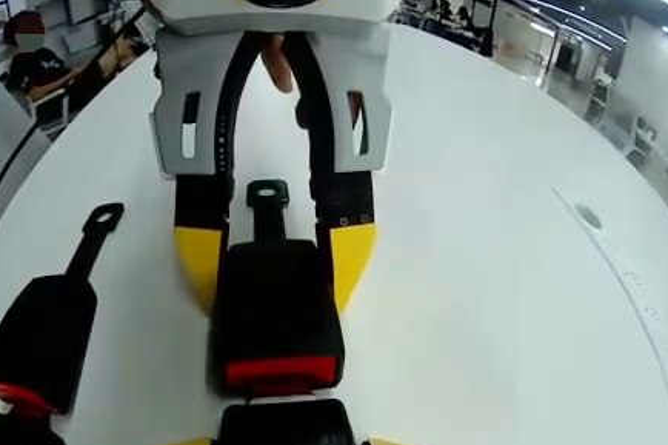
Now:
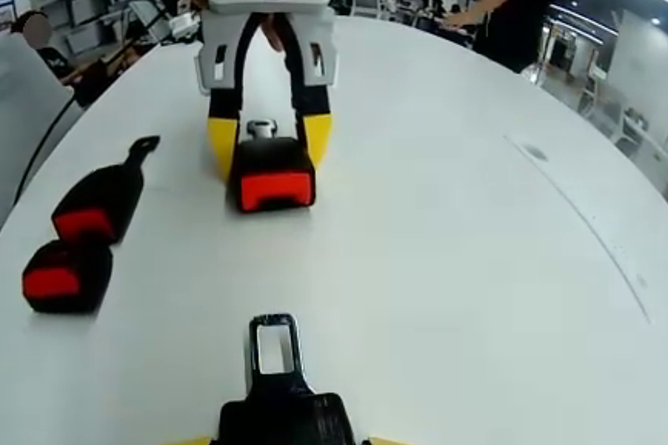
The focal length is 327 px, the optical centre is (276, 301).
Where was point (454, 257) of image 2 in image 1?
[508, 438]
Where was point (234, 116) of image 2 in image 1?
[218, 221]
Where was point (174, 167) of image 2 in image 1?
[144, 263]
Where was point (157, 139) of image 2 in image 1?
[121, 209]
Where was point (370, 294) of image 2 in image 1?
out of view
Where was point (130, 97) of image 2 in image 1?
[103, 126]
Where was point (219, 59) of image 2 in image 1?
[189, 117]
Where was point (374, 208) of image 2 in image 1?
[418, 365]
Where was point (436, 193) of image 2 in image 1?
[494, 319]
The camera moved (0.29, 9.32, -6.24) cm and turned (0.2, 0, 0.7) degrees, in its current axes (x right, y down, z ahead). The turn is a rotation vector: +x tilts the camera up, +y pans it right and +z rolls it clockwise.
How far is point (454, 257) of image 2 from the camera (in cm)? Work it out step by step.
Match in image 1: (508, 438)
Lens distortion: too large to triangulate
Depth by eye ≈ 18.1 cm
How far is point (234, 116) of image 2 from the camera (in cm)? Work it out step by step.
Match in image 1: (218, 221)
Lens distortion: too large to triangulate
Depth by eye ≈ 19.6 cm
